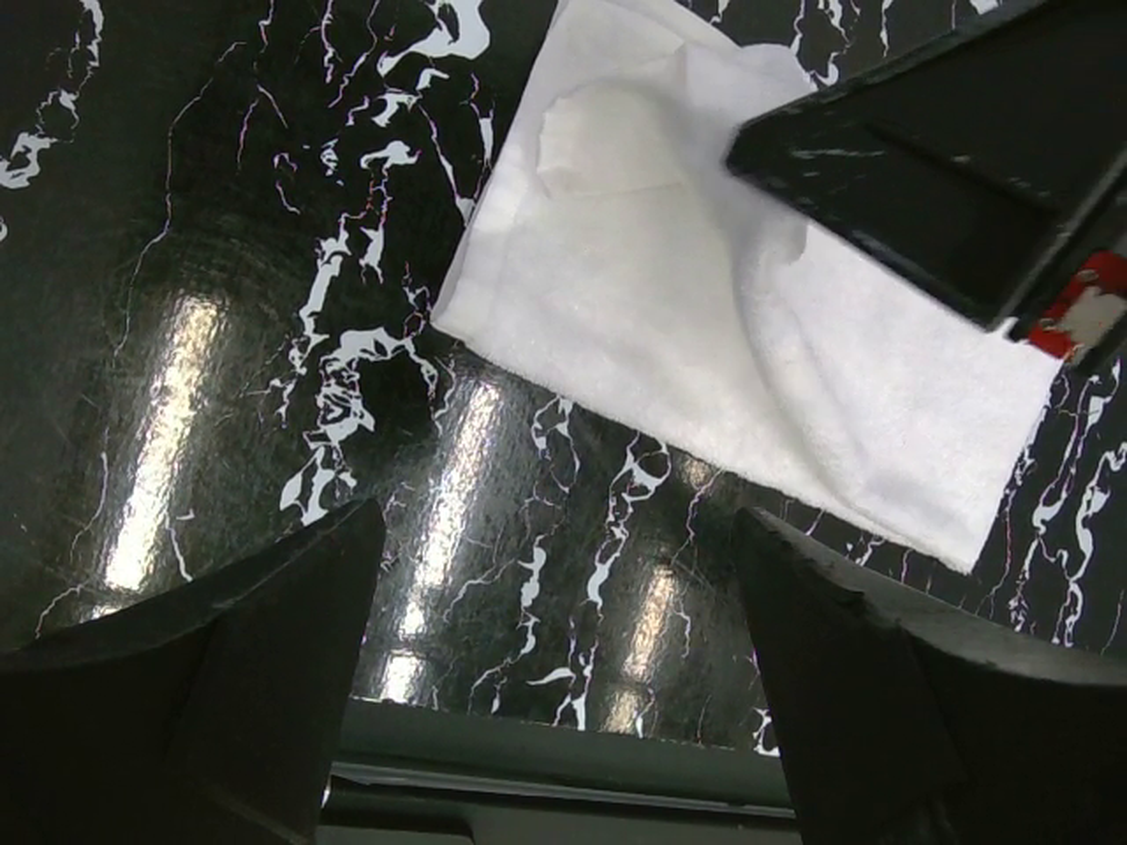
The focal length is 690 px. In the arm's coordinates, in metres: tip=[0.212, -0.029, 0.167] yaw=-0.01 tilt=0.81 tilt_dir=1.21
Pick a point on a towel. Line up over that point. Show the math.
Towel: at (624, 273)
Spot straight below the gripper: (438, 430)
Offset right in the picture ≈ 0.082 m
Offset up in the picture ≈ 0.070 m
Picture right, in the arm's axes = (cos(yaw), sin(yaw)) = (cos(-0.01), sin(-0.01)) = (1.000, -0.010)
Picture up, in the arm's axes = (-sin(yaw), cos(yaw)) = (0.010, 1.000)
Move = offset right * picture right + offset up * picture up = 0.082 * (1.000, -0.010) + 0.070 * (0.010, 1.000) = (0.083, 0.069) m
Target = tip + move = (0.212, -0.029) + (0.083, 0.069) = (0.295, 0.040) m
Distance to move = sqrt(0.083^2 + 0.069^2) = 0.108 m
Lined up already (within 0.02 m)? 0.108 >= 0.02, so no
